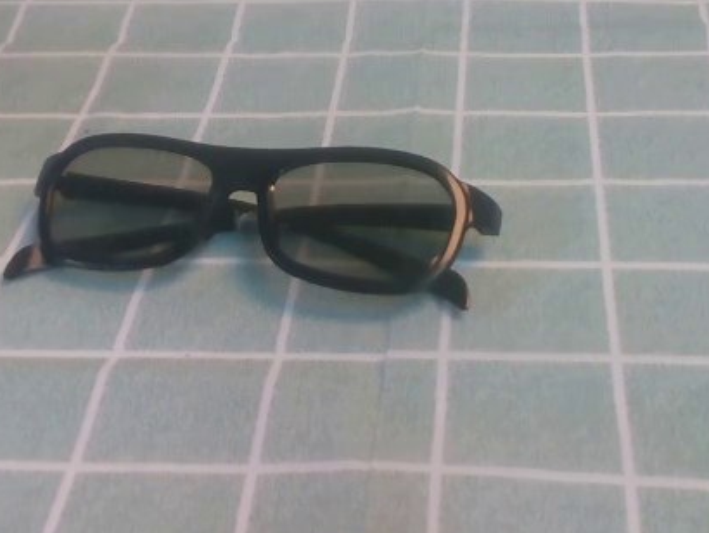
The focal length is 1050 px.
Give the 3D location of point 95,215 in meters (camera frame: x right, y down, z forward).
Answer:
(-0.088, -0.018, 0.366)

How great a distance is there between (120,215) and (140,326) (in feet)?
0.16

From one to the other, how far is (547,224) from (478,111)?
7.1cm

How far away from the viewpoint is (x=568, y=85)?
1.340 feet

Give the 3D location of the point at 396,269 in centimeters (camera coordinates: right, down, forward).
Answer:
(1.3, 0.1, 32.4)

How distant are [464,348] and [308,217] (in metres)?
0.07

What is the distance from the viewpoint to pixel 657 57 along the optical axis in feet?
1.37

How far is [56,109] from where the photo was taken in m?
0.43

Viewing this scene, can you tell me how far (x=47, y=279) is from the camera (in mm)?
357

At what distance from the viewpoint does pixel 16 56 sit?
469 millimetres

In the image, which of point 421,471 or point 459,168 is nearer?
point 421,471

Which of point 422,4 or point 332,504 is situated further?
point 422,4

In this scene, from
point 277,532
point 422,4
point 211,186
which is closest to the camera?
point 277,532

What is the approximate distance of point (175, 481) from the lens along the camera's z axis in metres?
0.29

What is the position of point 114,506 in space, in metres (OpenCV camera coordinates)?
(-0.063, 0.064, 0.286)

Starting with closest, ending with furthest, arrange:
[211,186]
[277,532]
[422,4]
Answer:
[277,532] → [211,186] → [422,4]

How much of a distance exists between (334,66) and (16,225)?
0.14m

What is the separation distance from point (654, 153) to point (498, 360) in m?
0.12

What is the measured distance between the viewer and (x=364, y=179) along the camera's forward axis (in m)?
0.34

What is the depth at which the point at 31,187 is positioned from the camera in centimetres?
39.6

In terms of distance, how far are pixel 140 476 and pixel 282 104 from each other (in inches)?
7.03

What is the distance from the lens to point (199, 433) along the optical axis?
300 millimetres
